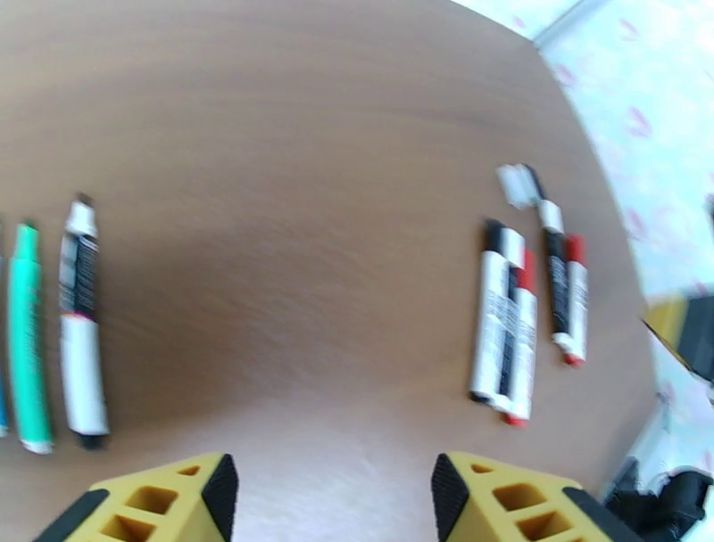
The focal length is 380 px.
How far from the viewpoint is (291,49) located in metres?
0.260

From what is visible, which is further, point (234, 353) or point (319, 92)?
point (319, 92)

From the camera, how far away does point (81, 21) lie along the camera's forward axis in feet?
0.618

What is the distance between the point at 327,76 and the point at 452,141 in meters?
0.124

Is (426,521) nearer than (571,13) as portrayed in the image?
Yes

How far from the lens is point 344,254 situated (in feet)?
0.758

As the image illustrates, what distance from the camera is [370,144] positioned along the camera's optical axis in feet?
0.865

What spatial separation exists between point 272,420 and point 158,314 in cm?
8.1

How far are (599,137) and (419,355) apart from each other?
0.619 m

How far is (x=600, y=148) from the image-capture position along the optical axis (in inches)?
21.08

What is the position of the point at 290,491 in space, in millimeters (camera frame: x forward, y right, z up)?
(180, -26, -113)

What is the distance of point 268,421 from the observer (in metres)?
0.187

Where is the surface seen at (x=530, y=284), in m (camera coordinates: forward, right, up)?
(0.281, 0.158, -0.001)

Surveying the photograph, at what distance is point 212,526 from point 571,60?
842mm

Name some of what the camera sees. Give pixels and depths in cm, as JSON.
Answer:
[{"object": "green pen", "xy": [27, 343], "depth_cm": 13.2}, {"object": "white-and-black pen", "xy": [79, 334], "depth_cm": 14.5}]

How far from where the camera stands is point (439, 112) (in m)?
0.311

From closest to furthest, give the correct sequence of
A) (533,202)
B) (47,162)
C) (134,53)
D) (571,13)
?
(47,162), (134,53), (533,202), (571,13)

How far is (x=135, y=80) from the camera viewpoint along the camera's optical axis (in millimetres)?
200
